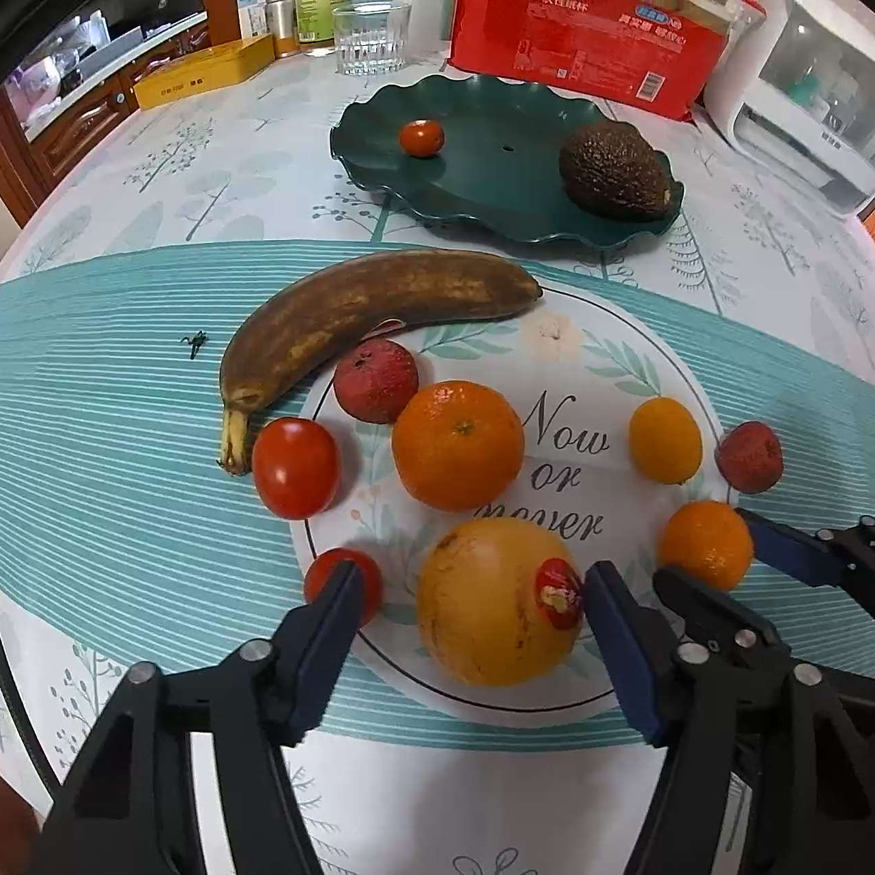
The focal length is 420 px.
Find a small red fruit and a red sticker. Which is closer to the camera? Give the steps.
Small red fruit: pixel (378, 374), depth: about 14.4 cm
Red sticker: pixel (557, 590), depth: about 10.6 cm
Depths: 10.6 < 14.4
Closer to the camera: red sticker
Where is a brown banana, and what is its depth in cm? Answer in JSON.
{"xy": [306, 325], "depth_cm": 14.6}
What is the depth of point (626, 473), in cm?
17.3
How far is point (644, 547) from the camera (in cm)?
16.4
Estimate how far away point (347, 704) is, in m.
0.132
